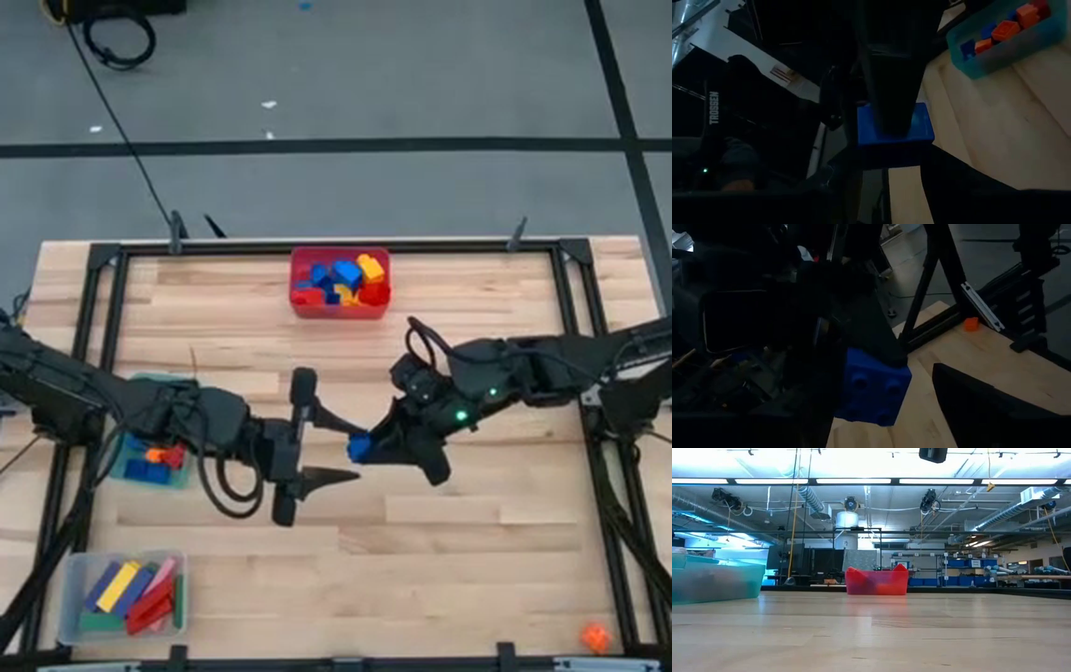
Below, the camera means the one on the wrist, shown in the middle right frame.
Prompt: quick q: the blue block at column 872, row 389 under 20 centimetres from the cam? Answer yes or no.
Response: yes

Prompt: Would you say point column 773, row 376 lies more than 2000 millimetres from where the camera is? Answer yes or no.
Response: yes

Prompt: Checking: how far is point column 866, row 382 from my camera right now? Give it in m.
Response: 0.094 metres

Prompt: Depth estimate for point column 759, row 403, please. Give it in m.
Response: 2.211 metres

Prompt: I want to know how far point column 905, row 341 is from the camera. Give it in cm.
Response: 60.3 centimetres

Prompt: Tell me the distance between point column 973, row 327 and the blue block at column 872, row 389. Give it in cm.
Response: 51.8 centimetres

